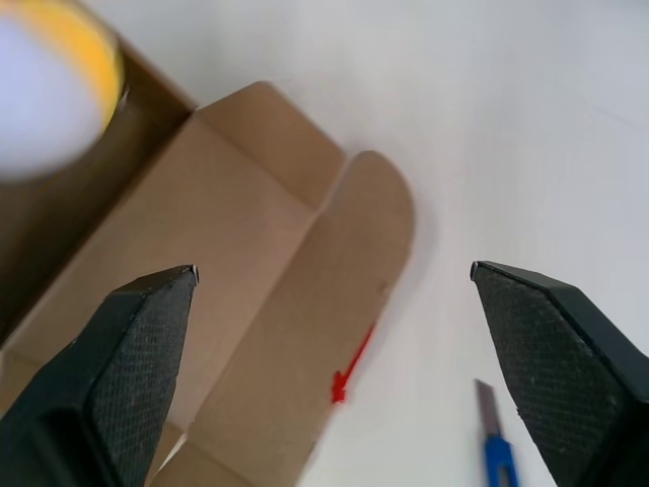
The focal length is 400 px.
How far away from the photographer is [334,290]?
0.20 m

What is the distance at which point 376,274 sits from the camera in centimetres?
20.7

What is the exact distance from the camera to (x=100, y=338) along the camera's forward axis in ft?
0.21

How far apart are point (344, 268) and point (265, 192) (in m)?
0.06

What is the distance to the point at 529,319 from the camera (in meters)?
0.08

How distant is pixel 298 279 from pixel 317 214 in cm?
3.7

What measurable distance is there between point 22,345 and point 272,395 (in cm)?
10.8

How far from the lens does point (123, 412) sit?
0.06 m

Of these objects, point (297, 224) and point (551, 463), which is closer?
point (551, 463)

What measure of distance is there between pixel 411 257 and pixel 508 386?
0.15m

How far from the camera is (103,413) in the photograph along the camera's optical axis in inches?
2.28

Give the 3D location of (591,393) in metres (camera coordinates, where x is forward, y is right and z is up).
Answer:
(0.061, 0.042, -0.023)

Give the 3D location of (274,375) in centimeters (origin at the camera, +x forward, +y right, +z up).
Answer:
(18.5, -2.1, -6.2)

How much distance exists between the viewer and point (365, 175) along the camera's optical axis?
8.73 inches

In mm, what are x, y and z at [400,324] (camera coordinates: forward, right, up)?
(220, 44, -45)

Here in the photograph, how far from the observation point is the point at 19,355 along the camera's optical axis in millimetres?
166

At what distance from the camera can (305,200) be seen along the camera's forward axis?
0.711 feet

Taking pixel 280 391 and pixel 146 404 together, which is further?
pixel 280 391

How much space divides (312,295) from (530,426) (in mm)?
133

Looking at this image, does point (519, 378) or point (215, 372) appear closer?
point (519, 378)

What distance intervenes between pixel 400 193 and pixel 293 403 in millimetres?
120
